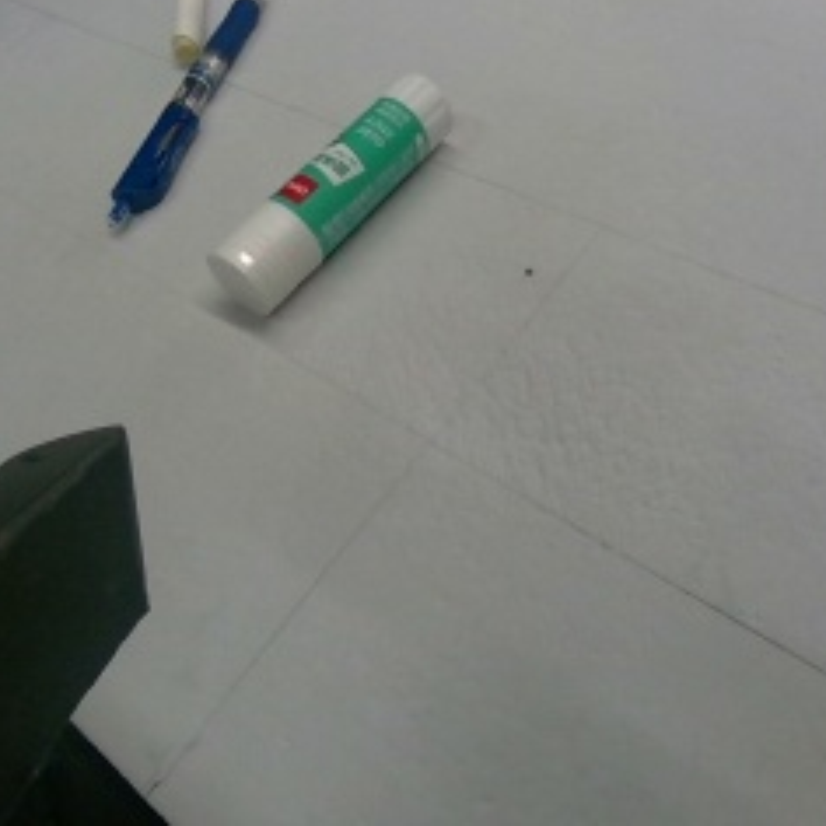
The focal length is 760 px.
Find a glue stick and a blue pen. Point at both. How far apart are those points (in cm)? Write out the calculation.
Glue stick: pixel (323, 204), depth ≈ 23.5 cm
Blue pen: pixel (138, 194), depth ≈ 27.5 cm
Offset across the image ≈ 7.5 cm
Depth offset = 27.5 - 23.5 = 4.0 cm
Total distance = √(offset across the image² + depth offset²) = √(7.5² + 4.0²) = 8.5 cm
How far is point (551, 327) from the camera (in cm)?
22.5
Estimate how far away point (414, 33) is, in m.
0.316
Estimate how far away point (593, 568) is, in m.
0.185
